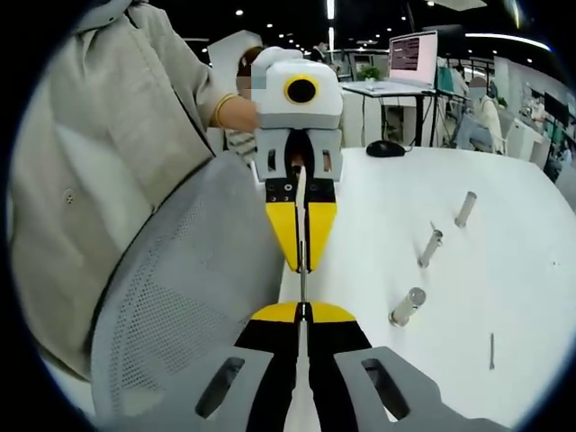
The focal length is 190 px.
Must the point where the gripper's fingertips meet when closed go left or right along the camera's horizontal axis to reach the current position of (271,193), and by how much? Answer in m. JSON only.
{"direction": "left", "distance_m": 0.023}

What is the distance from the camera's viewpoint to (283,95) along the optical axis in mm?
131

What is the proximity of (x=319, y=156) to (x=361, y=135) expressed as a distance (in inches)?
83.76

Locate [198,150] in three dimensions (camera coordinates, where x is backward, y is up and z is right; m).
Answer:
(-0.216, 0.090, -0.132)

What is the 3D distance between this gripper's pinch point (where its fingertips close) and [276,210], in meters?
0.07

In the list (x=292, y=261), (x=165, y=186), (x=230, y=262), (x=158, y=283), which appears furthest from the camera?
(x=230, y=262)

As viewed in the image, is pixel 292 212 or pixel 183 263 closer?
pixel 292 212

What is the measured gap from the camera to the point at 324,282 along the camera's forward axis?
238 mm

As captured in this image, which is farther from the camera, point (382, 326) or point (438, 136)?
point (438, 136)

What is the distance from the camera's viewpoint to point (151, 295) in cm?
13.8

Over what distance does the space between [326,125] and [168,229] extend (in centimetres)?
19.5

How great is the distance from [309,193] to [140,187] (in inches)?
6.68

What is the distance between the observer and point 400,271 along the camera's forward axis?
22.3 centimetres

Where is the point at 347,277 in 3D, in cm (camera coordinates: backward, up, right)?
(-23.5, -7.6, 6.5)

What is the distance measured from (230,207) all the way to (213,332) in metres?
0.17

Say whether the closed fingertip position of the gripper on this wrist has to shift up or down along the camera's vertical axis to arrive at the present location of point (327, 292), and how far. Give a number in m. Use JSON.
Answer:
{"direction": "down", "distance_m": 0.031}

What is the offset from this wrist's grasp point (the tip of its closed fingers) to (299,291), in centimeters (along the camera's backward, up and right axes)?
(-10.8, -3.1, -0.3)

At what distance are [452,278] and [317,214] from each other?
0.735ft

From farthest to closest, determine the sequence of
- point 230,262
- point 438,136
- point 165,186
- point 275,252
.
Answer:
point 438,136 > point 275,252 > point 230,262 > point 165,186

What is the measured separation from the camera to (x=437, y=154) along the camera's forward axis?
0.43 meters

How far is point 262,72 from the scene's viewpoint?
13.2 centimetres

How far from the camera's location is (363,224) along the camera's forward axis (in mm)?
298

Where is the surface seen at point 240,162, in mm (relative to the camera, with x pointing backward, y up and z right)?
(-281, 89, -90)

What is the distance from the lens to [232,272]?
236 millimetres

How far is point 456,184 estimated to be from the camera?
0.33m

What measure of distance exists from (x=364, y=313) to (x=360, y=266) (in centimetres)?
6.7

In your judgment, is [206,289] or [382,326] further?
[206,289]
